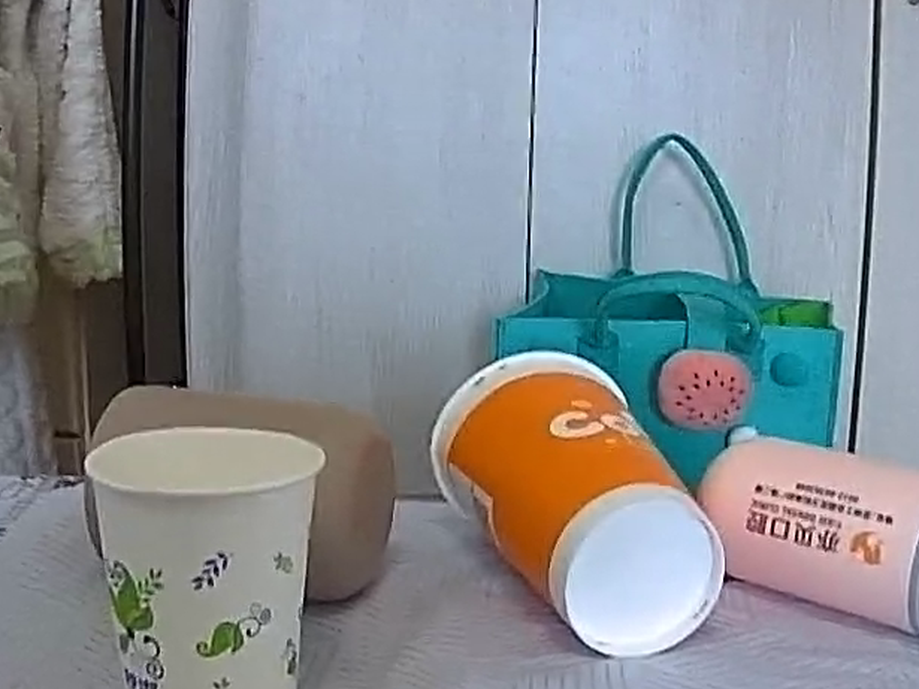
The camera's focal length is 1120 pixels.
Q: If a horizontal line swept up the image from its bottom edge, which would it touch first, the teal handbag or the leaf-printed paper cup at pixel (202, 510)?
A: The leaf-printed paper cup
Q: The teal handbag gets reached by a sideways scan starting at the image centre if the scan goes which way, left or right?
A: Right
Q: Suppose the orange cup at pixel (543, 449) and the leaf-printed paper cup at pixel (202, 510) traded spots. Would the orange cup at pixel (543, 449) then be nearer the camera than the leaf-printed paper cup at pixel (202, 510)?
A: Yes
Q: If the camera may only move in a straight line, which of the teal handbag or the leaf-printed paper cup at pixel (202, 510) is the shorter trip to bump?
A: The leaf-printed paper cup
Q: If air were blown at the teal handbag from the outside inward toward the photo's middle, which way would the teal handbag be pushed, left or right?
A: Left
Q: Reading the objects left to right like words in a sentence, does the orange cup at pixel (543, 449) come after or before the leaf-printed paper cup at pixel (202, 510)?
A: After
